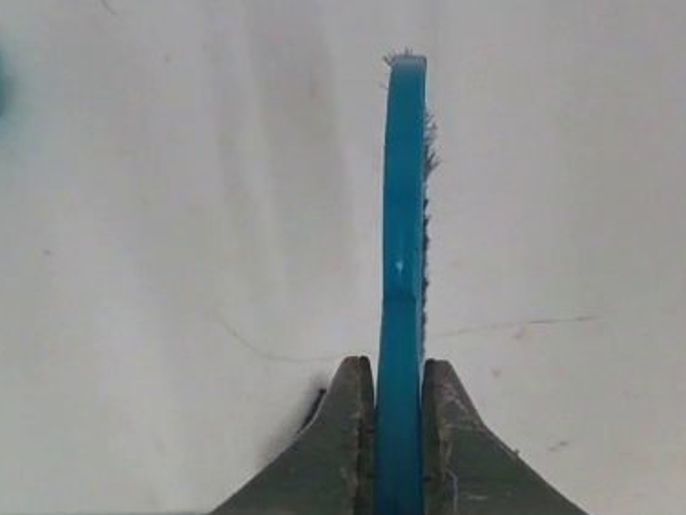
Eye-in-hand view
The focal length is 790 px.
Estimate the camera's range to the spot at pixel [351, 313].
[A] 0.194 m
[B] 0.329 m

[B] 0.329 m

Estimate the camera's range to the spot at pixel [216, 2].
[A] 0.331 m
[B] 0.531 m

[A] 0.331 m

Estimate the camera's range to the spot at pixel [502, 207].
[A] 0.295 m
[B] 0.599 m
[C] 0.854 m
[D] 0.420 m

[A] 0.295 m

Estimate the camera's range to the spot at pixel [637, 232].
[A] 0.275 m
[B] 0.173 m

[A] 0.275 m

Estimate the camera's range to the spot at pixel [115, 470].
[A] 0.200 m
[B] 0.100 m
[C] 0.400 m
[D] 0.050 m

[C] 0.400 m

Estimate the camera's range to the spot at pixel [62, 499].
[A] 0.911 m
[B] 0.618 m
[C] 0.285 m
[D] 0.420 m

[D] 0.420 m

